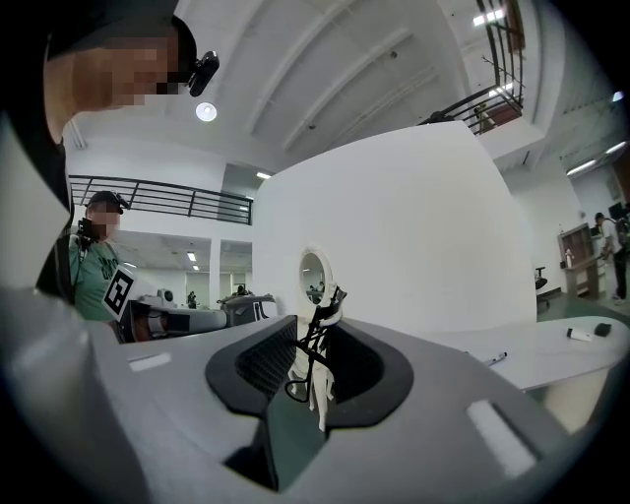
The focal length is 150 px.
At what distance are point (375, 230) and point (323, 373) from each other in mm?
1105

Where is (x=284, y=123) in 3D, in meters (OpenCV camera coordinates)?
(-0.954, -3.976, 3.873)

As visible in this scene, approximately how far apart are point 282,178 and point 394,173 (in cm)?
199.0

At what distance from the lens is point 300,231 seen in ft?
6.041

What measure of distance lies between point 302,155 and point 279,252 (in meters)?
4.496

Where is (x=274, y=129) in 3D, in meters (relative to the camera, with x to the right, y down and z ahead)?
(-1.333, -3.885, 4.011)

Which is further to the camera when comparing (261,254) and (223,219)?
(223,219)

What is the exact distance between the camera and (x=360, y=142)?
3.979ft

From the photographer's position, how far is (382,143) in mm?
1041

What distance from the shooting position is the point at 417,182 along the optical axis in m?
0.838

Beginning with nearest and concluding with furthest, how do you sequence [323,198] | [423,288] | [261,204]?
[423,288] < [323,198] < [261,204]

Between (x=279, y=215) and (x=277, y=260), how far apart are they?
74.2cm

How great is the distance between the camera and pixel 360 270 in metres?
1.154

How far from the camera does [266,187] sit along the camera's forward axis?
3.021 metres

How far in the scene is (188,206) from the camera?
108.71 inches

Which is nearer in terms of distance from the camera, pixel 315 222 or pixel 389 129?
pixel 315 222

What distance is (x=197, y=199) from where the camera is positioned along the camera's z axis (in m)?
2.938
